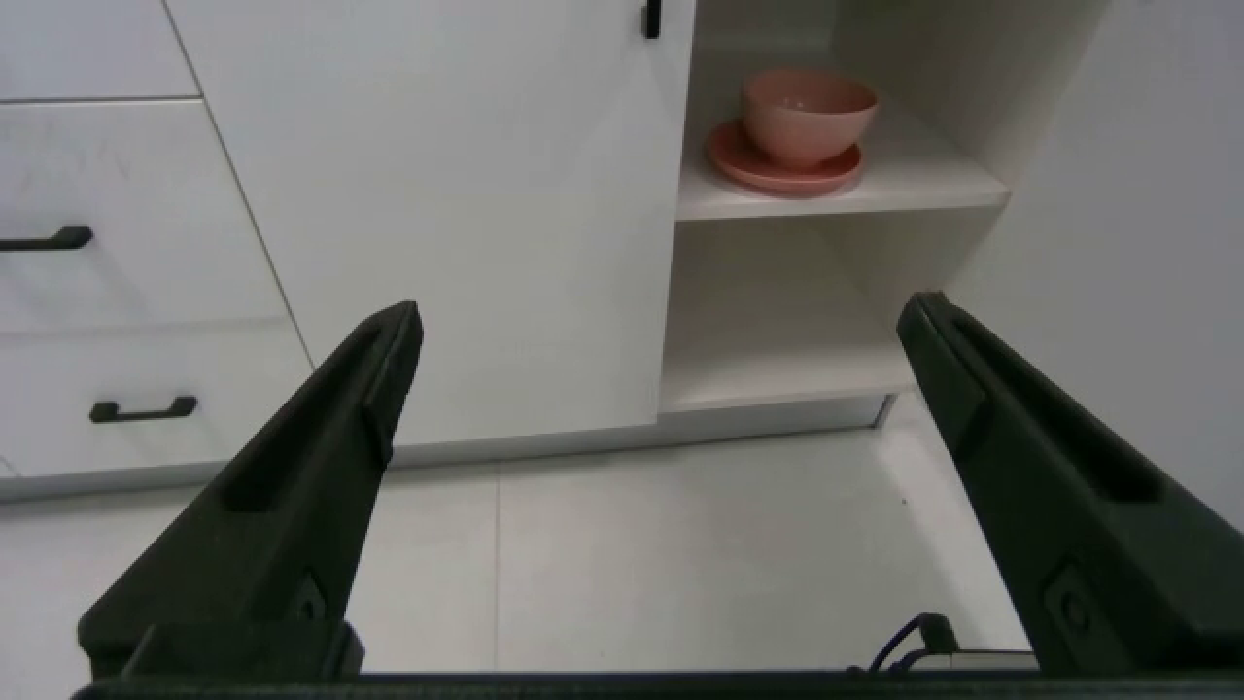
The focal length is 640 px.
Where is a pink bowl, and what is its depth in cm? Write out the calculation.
Pixel: (788, 117)
Endpoints: (743, 118), (871, 118)
Span in pixels = 871 - 743 = 128 px
True span ~ 13.1 cm
Distance = focal length * true span / span in pixels = 640 * 13.1 / 128 = 65.5 cm
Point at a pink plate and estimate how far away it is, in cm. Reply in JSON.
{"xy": [735, 156], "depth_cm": 69.6}
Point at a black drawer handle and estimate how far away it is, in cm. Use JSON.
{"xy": [105, 411], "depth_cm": 68.4}
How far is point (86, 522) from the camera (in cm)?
81.1
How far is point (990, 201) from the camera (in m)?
0.695
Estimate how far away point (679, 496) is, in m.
0.860
